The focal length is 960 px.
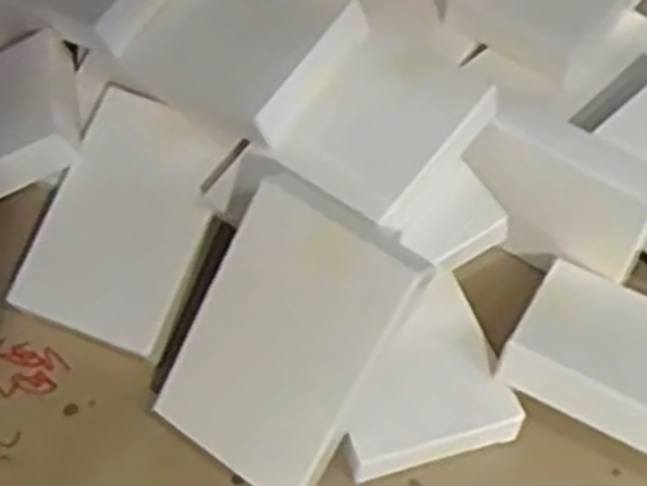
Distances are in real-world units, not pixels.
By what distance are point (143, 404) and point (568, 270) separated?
0.196m

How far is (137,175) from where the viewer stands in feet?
1.403

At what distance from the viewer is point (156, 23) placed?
0.447 m

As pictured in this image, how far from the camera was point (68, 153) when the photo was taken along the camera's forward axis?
435mm

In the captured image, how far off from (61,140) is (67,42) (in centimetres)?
6.7

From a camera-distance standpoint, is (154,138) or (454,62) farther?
(454,62)

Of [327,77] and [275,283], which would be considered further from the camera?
[327,77]

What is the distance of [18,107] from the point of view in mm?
441

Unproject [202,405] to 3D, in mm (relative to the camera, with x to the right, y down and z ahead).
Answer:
(-49, 66, 386)

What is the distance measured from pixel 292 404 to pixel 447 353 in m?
0.074

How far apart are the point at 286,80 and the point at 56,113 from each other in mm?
108

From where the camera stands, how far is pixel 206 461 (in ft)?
1.293

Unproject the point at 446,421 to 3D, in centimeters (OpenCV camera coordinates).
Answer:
(4.9, 7.2, 39.1)

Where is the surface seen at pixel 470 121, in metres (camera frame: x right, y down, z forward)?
(0.061, -0.050, 0.406)

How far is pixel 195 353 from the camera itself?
38.5 centimetres

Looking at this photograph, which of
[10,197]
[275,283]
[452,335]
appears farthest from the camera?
[10,197]

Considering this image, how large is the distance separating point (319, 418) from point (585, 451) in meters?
0.119

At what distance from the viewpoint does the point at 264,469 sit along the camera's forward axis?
37.8 centimetres

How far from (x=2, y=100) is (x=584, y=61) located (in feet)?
0.923

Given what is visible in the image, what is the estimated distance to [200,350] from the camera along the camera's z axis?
1.259 feet

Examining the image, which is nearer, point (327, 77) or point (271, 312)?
point (271, 312)

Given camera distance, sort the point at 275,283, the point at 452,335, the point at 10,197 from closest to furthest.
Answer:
the point at 275,283 → the point at 452,335 → the point at 10,197

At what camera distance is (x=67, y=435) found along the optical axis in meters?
0.403
